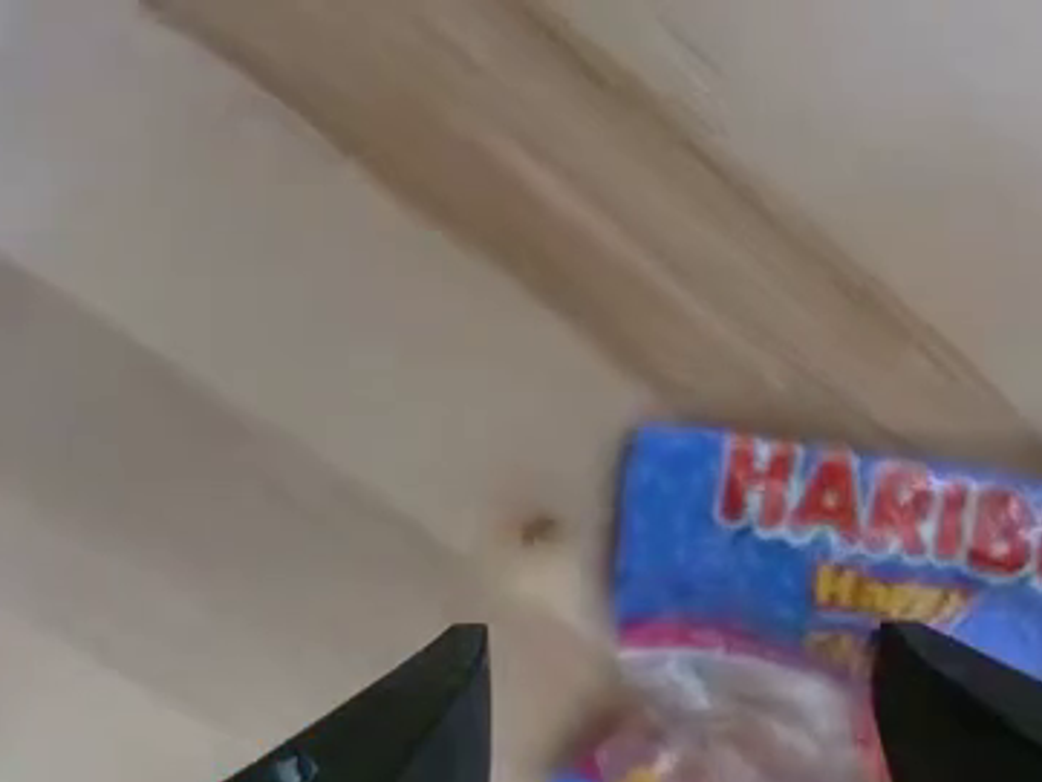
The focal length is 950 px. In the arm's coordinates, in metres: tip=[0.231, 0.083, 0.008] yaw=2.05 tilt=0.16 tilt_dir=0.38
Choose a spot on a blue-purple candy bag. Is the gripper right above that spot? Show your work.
Blue-purple candy bag: at (795, 543)
Where the gripper would land: (700, 588)
Error right in the picture ≈ 0.011 m
Error up in the picture ≈ 0.007 m
Picture right, in the arm's axes = (cos(yaw), sin(yaw)) = (cos(2.05), sin(2.05)) = (-0.461, 0.887)
Picture up, in the arm's axes = (-sin(yaw), cos(yaw)) = (-0.887, -0.461)
Move = error right × picture right + error up × picture up = 0.011 × (-0.461, 0.887) + 0.007 × (-0.887, -0.461) = (-0.011, 0.007) m
Goal = tip + move = (0.231, 0.083) + (-0.011, 0.007) = (0.220, 0.090) m
Length of the move = √((-0.011)² + 0.007²) = 0.013 m
Lined up (within 0.02 m)? 0.013 < 0.02, so yes
